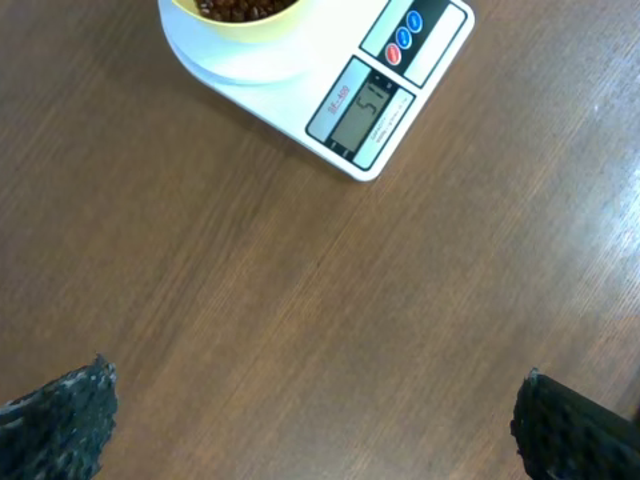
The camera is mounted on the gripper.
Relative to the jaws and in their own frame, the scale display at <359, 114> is 3 centimeters to the right, 2 centimeters up and 25 centimeters forward.
